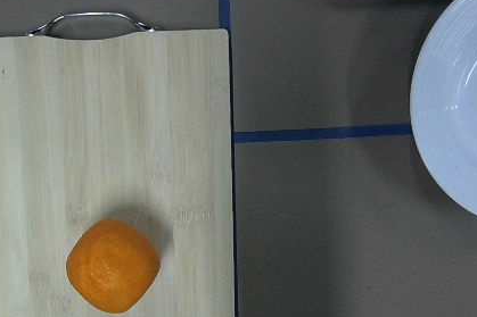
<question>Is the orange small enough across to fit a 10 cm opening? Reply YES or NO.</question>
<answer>YES.</answer>
